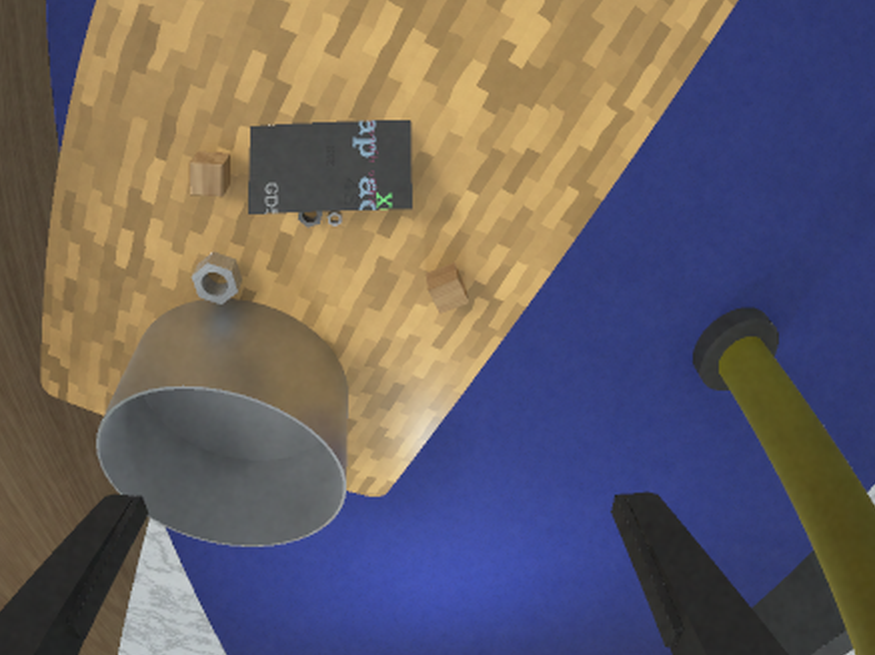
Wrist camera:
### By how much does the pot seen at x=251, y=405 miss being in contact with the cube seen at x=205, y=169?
9.7cm.

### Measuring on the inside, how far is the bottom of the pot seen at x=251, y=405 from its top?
9.9cm.

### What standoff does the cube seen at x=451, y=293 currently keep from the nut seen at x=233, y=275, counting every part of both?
14.0cm.

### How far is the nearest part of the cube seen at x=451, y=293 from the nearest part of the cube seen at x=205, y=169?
15.8cm.

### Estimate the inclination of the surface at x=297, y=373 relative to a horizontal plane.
89 deg.

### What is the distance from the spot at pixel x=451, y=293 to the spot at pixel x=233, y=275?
16.0cm.

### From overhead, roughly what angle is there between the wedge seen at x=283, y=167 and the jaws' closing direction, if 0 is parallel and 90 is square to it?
2 deg.

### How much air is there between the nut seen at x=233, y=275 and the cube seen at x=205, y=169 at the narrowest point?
5.5cm.

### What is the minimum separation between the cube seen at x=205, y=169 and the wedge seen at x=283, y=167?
1.6cm.

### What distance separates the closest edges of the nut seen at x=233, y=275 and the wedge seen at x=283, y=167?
5.8cm.

